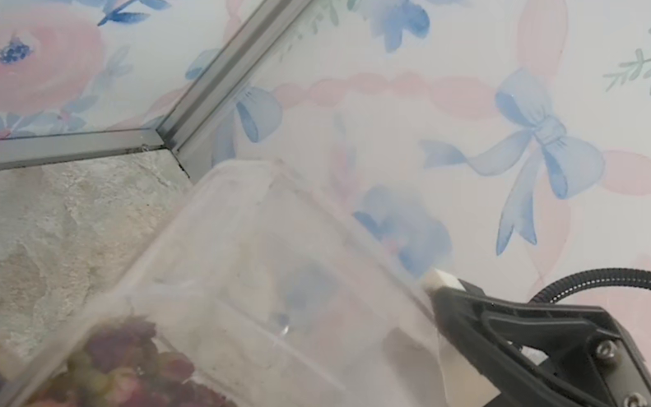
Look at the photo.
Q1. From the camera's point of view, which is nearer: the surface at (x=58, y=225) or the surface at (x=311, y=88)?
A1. The nearer one is the surface at (x=58, y=225).

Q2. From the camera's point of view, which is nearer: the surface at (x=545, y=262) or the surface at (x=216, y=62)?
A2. The nearer one is the surface at (x=545, y=262).

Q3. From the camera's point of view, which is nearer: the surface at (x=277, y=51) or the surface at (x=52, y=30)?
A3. The nearer one is the surface at (x=52, y=30).

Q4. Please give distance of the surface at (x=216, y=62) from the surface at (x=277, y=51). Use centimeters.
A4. Around 7.2 centimeters.

